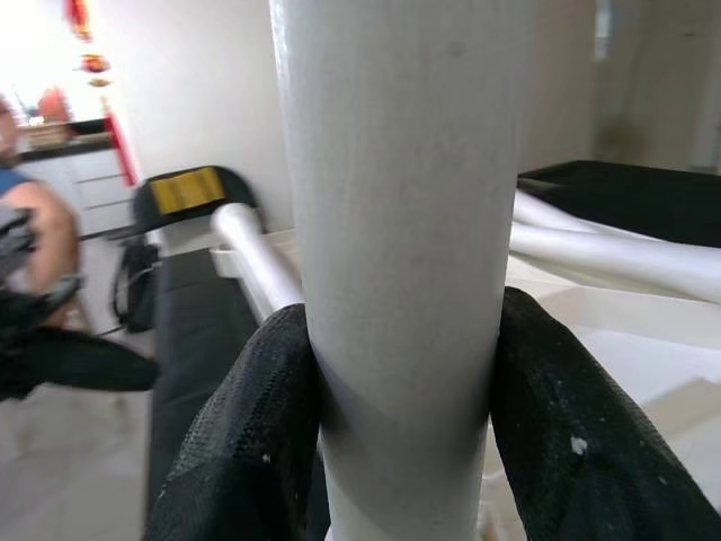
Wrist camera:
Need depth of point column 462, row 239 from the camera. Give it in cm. 6.3
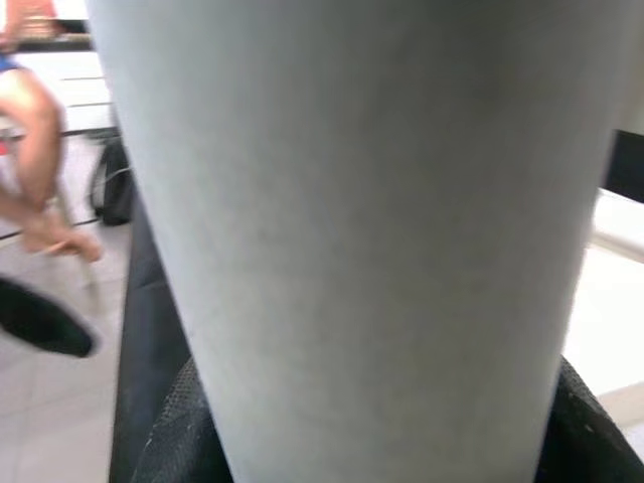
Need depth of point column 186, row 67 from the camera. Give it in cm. 4.0
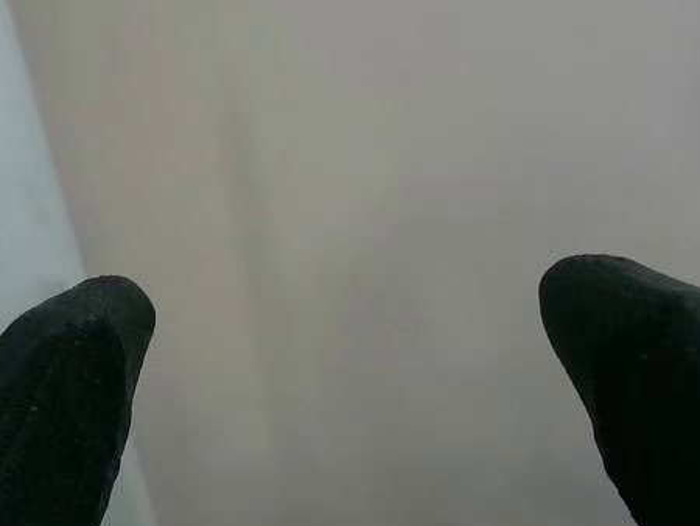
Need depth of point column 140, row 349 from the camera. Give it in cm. 9.2
